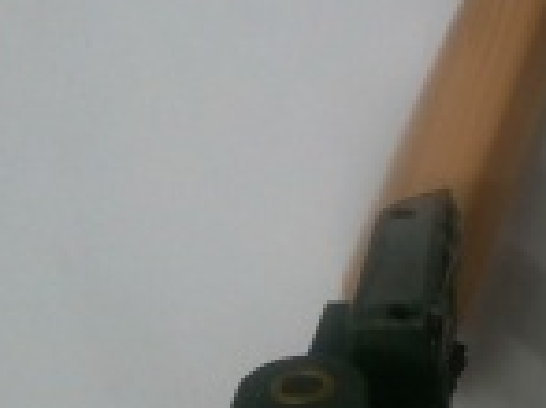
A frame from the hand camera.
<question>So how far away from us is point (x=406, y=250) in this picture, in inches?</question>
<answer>Roughly 3.5 inches.</answer>
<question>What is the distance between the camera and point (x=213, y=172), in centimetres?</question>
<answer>Roughly 16.7 centimetres.</answer>
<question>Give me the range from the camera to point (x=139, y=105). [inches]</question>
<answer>Roughly 7.1 inches.</answer>
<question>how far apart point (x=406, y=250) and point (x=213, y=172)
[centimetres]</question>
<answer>Roughly 8.3 centimetres.</answer>
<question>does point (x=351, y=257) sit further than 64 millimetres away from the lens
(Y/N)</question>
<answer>Y.</answer>
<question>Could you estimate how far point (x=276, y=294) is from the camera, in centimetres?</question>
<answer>Roughly 15.3 centimetres.</answer>
